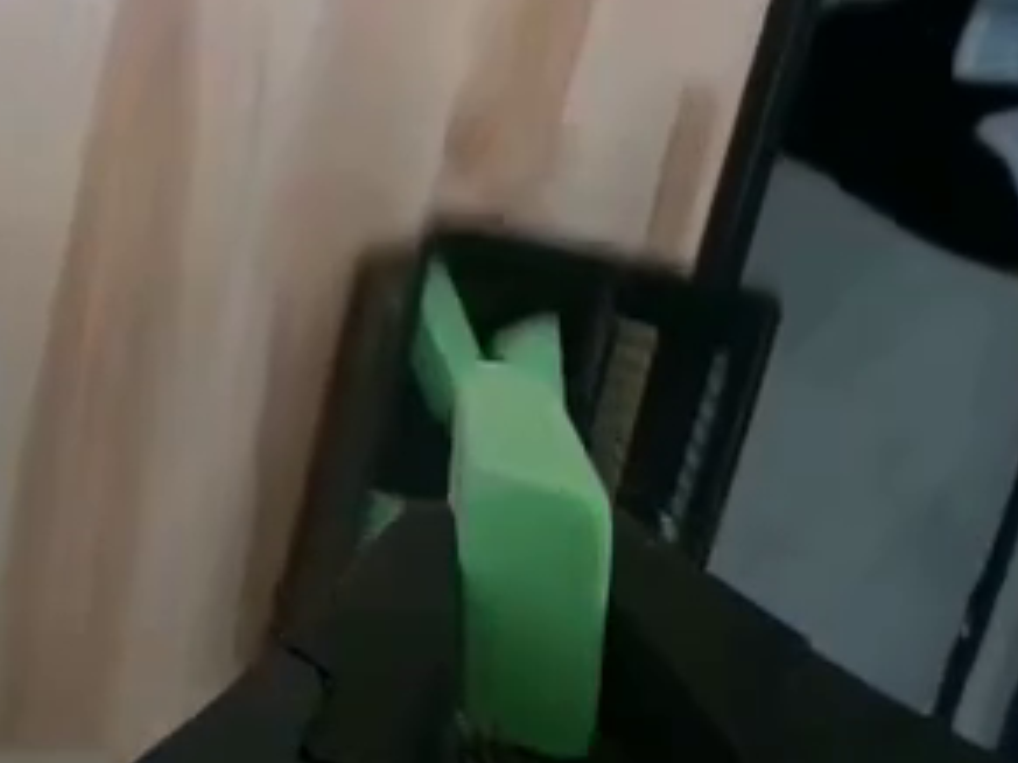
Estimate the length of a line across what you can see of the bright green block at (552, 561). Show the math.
Physical size ≈ 1.1 cm
Opposite edges: (460, 561), (610, 561)
Size in the image = 610 - 460 = 150 px
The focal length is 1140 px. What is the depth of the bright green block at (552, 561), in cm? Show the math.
Depth = focal length * physical size / size in the image = 1140 * 1.1 / 150 = 8.4 cm
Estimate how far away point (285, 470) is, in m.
0.30
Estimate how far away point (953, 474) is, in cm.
185.0
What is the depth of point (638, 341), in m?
0.31
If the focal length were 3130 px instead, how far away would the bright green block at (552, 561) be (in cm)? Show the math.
Depth = focal length * physical size / size in the image = 3130 * 1.1 / 150 = 23.0 cm
